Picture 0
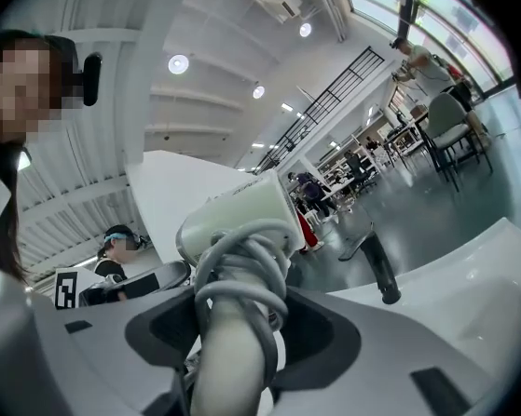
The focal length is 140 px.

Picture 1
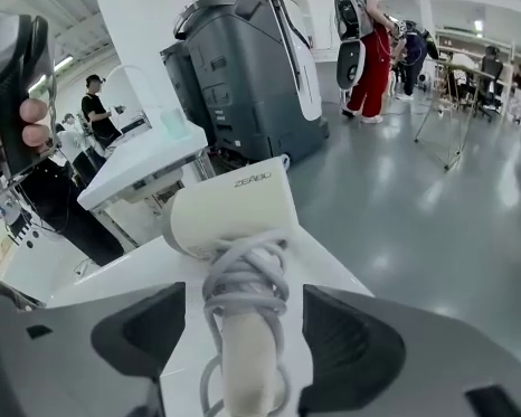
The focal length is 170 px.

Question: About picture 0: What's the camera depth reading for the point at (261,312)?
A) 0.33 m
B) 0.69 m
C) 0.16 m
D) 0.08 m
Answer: D

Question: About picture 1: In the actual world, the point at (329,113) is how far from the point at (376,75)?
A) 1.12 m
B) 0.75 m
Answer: B

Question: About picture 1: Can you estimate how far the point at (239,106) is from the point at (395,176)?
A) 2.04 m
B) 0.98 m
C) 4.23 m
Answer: B

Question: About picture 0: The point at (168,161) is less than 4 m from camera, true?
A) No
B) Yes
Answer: B

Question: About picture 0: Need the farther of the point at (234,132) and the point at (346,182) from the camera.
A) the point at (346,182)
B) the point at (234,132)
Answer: B

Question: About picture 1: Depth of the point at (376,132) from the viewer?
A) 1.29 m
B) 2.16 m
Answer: A

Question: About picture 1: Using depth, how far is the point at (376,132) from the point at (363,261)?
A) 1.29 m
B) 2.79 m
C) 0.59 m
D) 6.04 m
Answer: A

